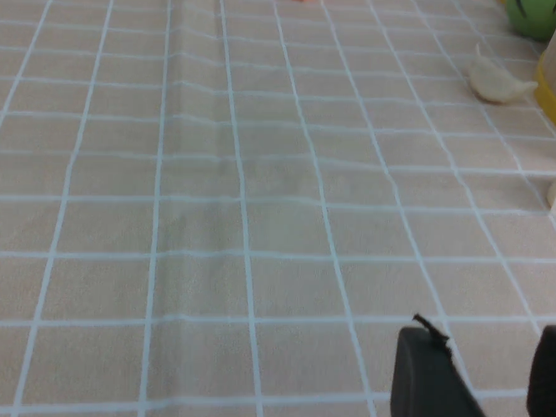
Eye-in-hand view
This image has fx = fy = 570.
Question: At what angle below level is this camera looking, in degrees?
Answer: 42

